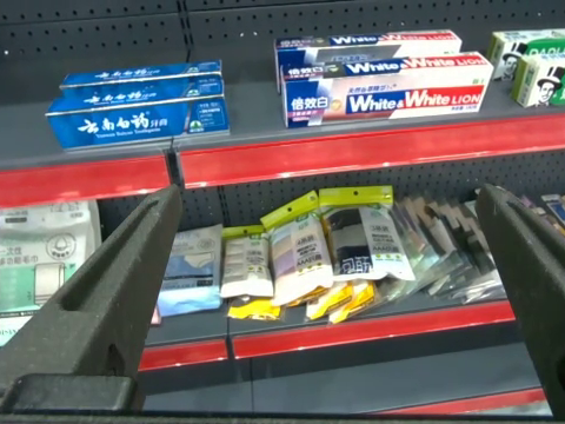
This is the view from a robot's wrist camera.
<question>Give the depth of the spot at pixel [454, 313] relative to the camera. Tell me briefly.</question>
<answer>Estimated at 26.9 in.</answer>
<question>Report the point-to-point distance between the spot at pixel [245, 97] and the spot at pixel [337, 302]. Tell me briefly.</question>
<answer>Around 15.2 in.</answer>
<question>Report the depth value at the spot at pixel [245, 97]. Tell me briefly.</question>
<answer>Looks like 19.4 in.</answer>
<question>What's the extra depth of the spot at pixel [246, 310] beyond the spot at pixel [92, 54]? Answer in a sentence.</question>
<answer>The gap is 4.6 in.</answer>
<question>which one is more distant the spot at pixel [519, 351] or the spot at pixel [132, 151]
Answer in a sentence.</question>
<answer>I think the spot at pixel [519, 351].</answer>
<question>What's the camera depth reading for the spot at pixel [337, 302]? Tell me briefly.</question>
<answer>Roughly 27.0 in.</answer>
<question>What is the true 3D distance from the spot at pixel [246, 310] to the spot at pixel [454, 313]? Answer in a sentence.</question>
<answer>My estimate is 14.8 in.</answer>
